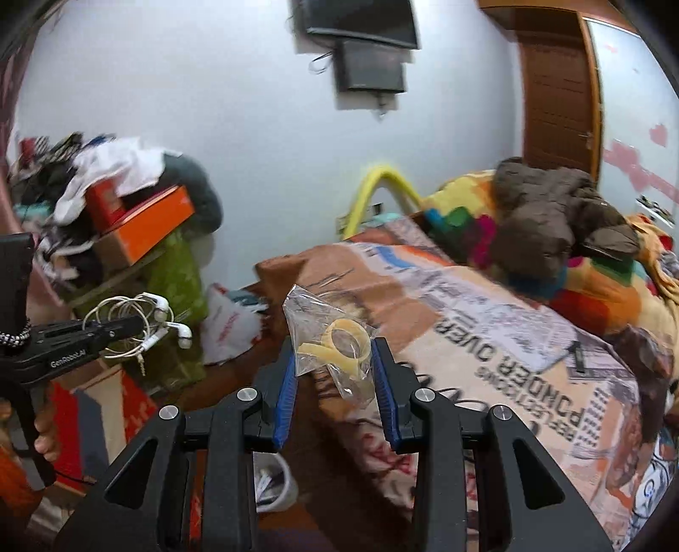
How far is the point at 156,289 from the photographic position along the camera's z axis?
62.9 centimetres

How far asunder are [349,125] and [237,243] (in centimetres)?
83.5

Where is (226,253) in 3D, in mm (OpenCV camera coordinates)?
(-510, -135, 1196)

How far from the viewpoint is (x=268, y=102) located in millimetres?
946

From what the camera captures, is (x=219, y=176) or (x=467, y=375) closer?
(x=467, y=375)

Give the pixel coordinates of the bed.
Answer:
(487, 343)

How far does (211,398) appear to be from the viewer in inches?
34.15

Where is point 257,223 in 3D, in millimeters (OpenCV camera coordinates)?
(-359, -278, 1211)

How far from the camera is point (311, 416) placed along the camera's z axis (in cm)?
80.0

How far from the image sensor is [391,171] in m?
1.39

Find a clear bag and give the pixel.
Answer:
(335, 344)

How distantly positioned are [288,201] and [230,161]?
35.9cm

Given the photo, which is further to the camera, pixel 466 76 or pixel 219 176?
pixel 466 76

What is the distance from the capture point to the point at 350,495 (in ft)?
1.84

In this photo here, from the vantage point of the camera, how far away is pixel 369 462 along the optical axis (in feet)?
1.12

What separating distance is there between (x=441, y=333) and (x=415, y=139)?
1438 millimetres

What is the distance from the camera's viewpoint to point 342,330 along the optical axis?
0.14 meters

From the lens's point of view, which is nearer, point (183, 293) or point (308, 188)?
point (183, 293)

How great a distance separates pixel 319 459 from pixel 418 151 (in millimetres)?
1713
